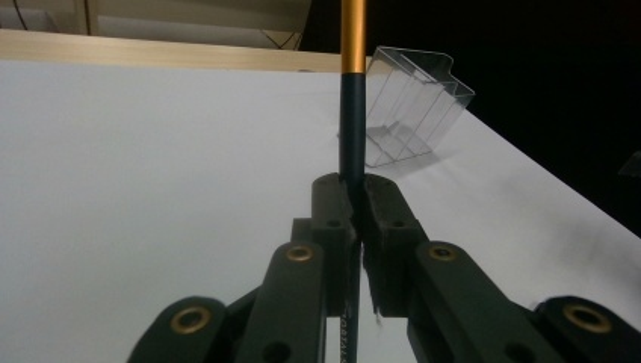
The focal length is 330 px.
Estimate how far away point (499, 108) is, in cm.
84.0
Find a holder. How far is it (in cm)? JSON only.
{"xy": [411, 106], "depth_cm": 29.0}
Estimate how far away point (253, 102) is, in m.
0.342
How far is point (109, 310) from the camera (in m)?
0.159
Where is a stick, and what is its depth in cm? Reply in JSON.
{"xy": [351, 114], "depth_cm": 8.7}
